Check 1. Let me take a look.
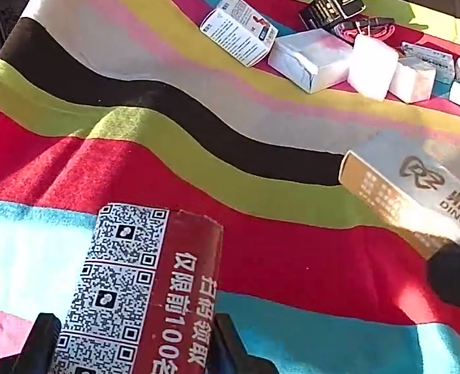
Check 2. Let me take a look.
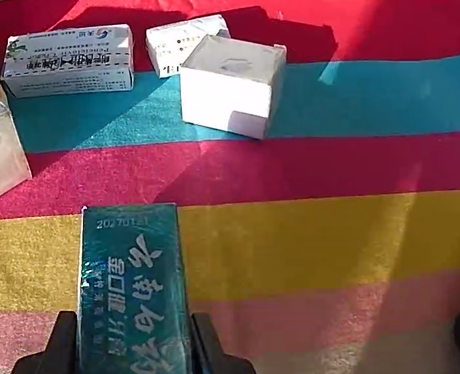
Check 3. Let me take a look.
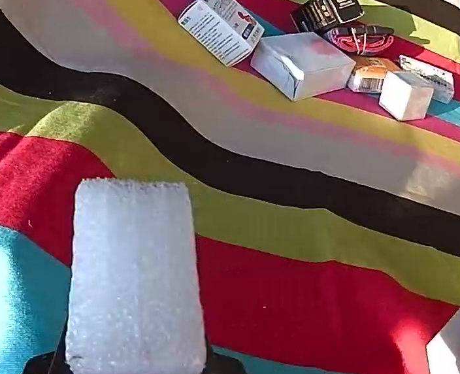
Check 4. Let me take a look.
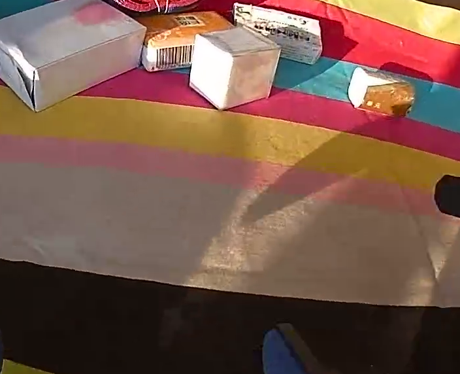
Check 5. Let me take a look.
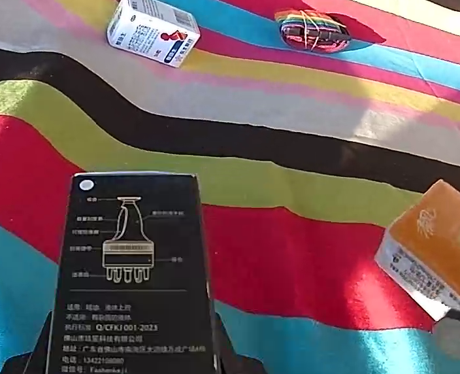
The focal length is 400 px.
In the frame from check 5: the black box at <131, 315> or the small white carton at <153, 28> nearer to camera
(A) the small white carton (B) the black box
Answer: (B)
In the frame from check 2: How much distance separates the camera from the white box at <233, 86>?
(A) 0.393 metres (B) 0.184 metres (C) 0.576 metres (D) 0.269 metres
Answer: (B)
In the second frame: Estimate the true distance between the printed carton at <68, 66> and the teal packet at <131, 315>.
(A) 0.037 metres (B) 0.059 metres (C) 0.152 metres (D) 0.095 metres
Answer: (C)
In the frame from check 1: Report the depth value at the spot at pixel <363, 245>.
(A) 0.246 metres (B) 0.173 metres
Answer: (A)
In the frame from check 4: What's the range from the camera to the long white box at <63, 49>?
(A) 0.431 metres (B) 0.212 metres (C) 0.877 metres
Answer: (B)
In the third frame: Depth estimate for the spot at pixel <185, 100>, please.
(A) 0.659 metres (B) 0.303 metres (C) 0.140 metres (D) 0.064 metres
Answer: (B)
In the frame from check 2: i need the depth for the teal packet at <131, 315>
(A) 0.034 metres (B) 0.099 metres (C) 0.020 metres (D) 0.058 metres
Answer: (B)
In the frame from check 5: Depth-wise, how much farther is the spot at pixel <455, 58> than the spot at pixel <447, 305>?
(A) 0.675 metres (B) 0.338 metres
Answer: (B)
